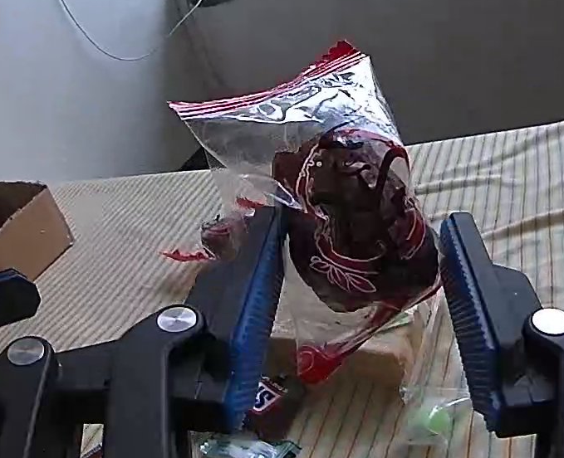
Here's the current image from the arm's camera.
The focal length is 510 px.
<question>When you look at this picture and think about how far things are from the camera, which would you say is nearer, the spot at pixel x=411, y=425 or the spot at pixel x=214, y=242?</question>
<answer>the spot at pixel x=411, y=425</answer>
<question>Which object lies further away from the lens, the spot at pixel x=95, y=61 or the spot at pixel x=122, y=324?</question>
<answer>the spot at pixel x=95, y=61</answer>
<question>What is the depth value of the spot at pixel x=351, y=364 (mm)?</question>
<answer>about 244 millimeters</answer>
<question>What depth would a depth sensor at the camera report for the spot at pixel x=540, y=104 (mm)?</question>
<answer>about 731 millimeters</answer>
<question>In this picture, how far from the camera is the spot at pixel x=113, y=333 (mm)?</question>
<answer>about 350 millimeters</answer>
